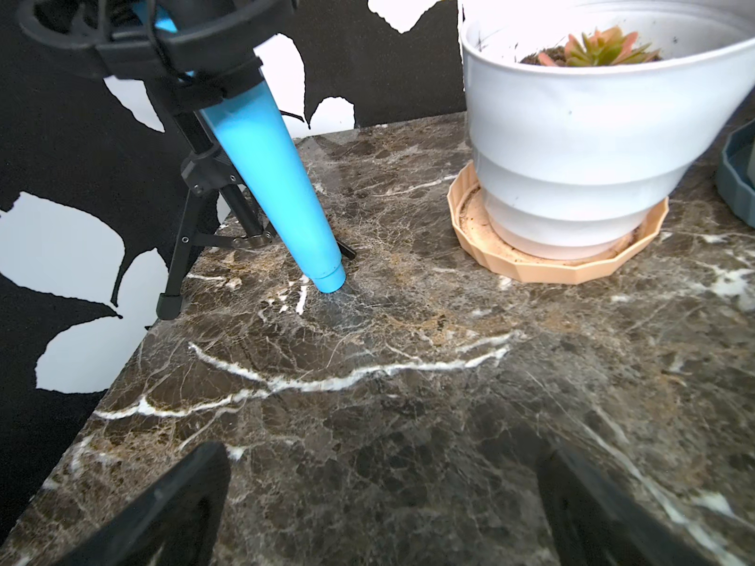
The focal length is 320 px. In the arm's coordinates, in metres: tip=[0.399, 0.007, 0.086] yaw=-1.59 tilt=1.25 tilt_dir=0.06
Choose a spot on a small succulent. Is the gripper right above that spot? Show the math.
Small succulent: at (607, 48)
Spot straight below the gripper: (414, 505)
Offset right in the picture ≈ 0.126 m
Offset up in the picture ≈ 0.156 m
Picture right, in the arm's axes = (cos(yaw), sin(yaw)) = (cos(-1.59), sin(-1.59)) = (-0.019, -1.000)
Picture up, in the arm's axes = (-sin(yaw), cos(yaw)) = (1.000, -0.019)
Move = offset right * picture right + offset up * picture up = 0.126 * (-0.019, -1.000) + 0.156 * (1.000, -0.019) = (0.154, -0.129) m
Target = tip + move = (0.399, 0.007) + (0.154, -0.129) = (0.553, -0.122) m
Length of the move = sqrt(0.154^2 + (-0.129)^2) = 0.201 m
Lined up (within 0.02 m)? 0.201 >= 0.02, so no
